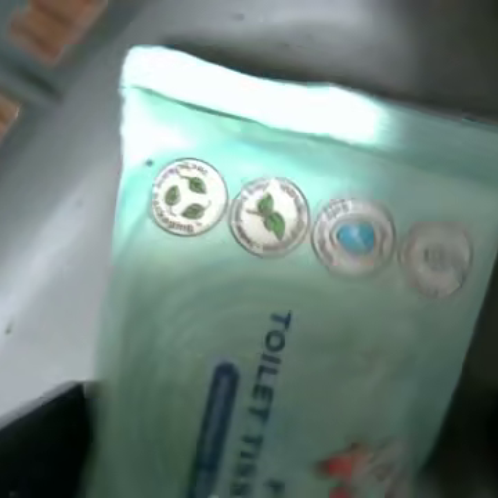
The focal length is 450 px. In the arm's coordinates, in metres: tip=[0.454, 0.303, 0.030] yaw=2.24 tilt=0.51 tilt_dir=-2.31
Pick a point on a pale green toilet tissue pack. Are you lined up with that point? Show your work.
Pale green toilet tissue pack: pixel (320, 199)
Going straight down, the gripper lands at: (284, 408)
Error right in the image ≈ 0.006 m
Error up in the image ≈ 0.043 m
Image right, in the arm's axes = (cos(yaw), sin(yaw)) = (cos(2.24), sin(2.24)) = (-0.620, 0.784)
Image up, in the arm's axes = (-sin(yaw), cos(yaw)) = (-0.784, -0.620)
Move = error right · image right + error up · image up = 0.006 · (-0.620, 0.784) + 0.043 · (-0.784, -0.620) = (-0.037, -0.022) m
New position = tip + move = (0.454, 0.303) + (-0.037, -0.022) = (0.417, 0.281) m
Distance to move = √((-0.037)² + (-0.022)²) = 0.043 m
Lined up (within 0.02 m)? 0.043 ≥ 0.02, so no
